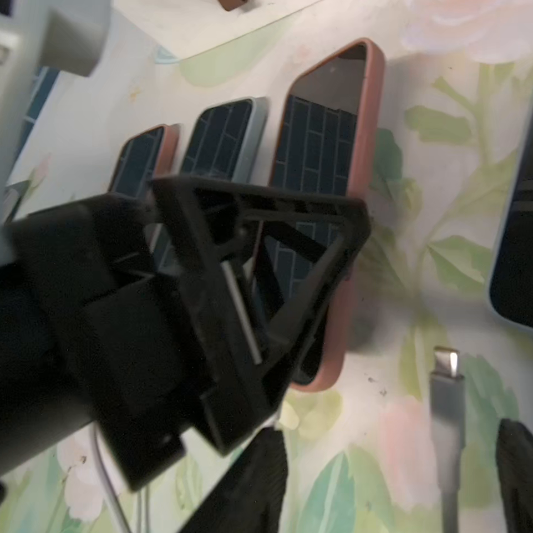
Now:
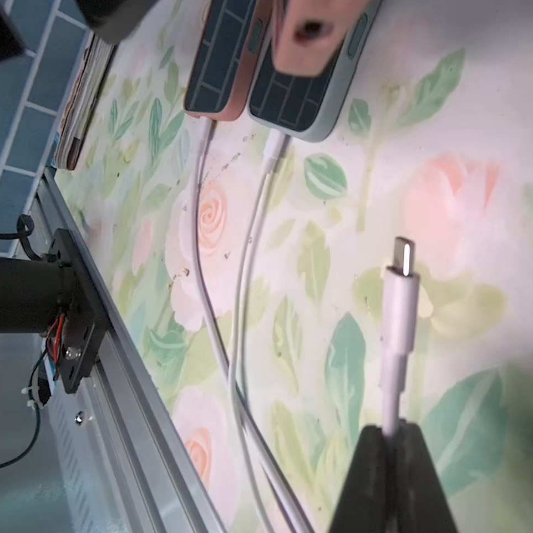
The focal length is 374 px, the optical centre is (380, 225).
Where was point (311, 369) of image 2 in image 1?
hidden
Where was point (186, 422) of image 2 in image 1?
out of view
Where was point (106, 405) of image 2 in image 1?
out of view
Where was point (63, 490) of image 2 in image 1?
out of view
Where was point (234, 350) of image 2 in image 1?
[138, 520]
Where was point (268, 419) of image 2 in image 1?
out of view
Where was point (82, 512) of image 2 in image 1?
out of view
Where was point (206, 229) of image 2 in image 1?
hidden
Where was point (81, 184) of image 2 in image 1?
out of view
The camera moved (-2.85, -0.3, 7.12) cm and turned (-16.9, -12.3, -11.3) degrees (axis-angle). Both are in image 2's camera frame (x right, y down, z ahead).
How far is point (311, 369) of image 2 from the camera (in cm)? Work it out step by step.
In image 1: hidden, so can't triangulate
Depth ≈ 17.1 cm
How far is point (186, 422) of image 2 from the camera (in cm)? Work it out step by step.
In image 1: out of view, so can't triangulate
Depth ≈ 22.5 cm
